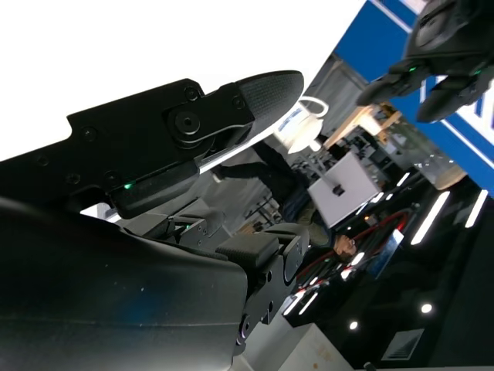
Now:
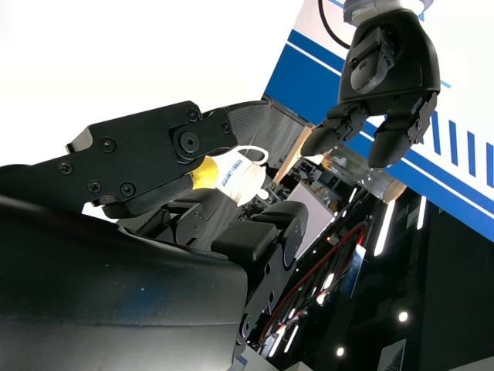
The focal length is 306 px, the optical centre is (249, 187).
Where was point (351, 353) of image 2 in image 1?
[364, 329]
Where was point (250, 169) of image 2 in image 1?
[307, 120]
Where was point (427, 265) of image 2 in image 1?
[466, 265]
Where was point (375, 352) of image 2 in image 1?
[388, 334]
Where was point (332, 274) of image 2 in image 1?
[362, 253]
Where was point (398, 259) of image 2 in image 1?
[436, 252]
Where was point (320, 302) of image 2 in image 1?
[344, 277]
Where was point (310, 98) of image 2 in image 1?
[382, 63]
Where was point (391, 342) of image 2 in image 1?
[408, 329]
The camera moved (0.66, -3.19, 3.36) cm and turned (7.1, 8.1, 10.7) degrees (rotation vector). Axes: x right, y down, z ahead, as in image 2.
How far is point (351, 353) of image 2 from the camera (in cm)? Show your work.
In image 1: (364, 329)
Lens distortion: small
Corrected for the turn = (364, 329) rotated by (-7.1, -8.1, -10.7) degrees = (350, 349)
Parallax in y = 349 - 353 = -4 px, too small to triangulate
Depth: about 311.9 cm
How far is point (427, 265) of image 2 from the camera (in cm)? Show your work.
In image 1: (466, 265)
Lens distortion: small
Corrected for the turn = (466, 265) rotated by (-7.1, -8.1, -10.7) degrees = (425, 262)
Parallax in y = 262 - 265 = -3 px, too small to triangulate
Depth: about 314.3 cm
